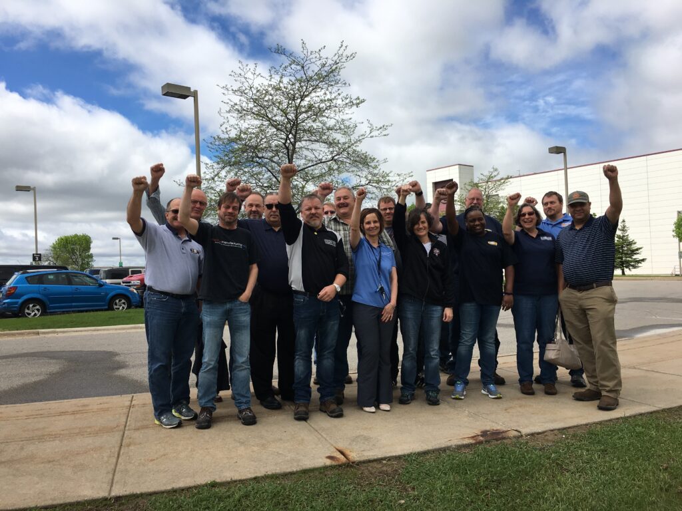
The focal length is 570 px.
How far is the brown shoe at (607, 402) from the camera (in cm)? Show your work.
Edge pixels: (597, 403), (619, 403)
Actual span across the view ≈ 17.2 cm
Span in pixels = 619 − 597 = 22 px
Depth = focal length × actual span / span in pixels = 570 × 17.2 / 22 = 445.6 cm
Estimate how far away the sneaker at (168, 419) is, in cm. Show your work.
Edge pixels: (155, 423), (180, 418)
Actual span across the view ≈ 20.0 cm
Span in pixels = √((180 − 155)² + (423 − 418)²) = 25 px
Depth = focal length × actual span / span in pixels = 570 × 20.0 / 25 = 456.0 cm
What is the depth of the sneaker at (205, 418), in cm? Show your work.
Edge pixels: (204, 407), (204, 429)
Actual span across the view ≈ 17.8 cm
Span in pixels = 429 − 407 = 22 px
Depth = focal length × actual span / span in pixels = 570 × 17.8 / 22 = 461.2 cm
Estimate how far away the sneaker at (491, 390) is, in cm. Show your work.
Edge pixels: (481, 392), (500, 392)
Actual span across the view ≈ 16.7 cm
Span in pixels = 500 − 481 = 19 px
Depth = focal length × actual span / span in pixels = 570 × 16.7 / 19 = 501.0 cm
